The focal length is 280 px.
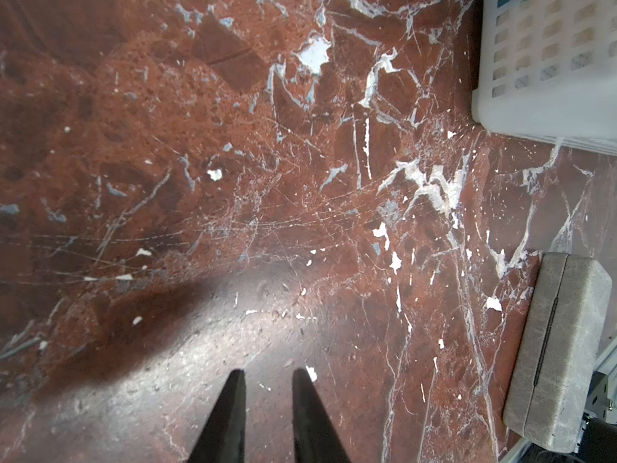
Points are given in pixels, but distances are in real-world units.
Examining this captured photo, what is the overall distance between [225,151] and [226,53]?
39 millimetres

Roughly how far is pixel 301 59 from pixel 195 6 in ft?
0.17

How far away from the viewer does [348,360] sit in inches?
6.96

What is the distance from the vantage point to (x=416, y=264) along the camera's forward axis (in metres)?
0.20

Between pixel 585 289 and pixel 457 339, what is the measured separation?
137mm

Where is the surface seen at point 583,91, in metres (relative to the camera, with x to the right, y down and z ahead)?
(0.136, -0.067, 0.163)

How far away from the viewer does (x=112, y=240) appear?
99mm

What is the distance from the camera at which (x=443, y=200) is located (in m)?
0.22

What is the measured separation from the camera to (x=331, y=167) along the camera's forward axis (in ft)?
0.51

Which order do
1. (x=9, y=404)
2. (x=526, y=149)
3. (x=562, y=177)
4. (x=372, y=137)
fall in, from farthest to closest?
(x=562, y=177) → (x=526, y=149) → (x=372, y=137) → (x=9, y=404)

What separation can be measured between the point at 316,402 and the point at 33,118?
122 millimetres

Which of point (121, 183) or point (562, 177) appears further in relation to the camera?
point (562, 177)

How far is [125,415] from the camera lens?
108 millimetres

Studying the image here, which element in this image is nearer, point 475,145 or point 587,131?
point 587,131

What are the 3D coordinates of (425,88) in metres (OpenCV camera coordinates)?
(0.074, -0.086, 0.195)

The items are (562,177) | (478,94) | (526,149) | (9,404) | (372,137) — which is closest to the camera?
(9,404)

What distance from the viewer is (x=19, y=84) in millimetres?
80

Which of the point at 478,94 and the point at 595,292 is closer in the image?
the point at 478,94

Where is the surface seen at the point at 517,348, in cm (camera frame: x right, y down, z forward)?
(19.4, 10.2, 30.2)

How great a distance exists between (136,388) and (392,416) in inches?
6.59

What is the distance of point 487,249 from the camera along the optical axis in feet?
0.84

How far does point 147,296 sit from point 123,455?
62mm

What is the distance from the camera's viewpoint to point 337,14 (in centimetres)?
15.0
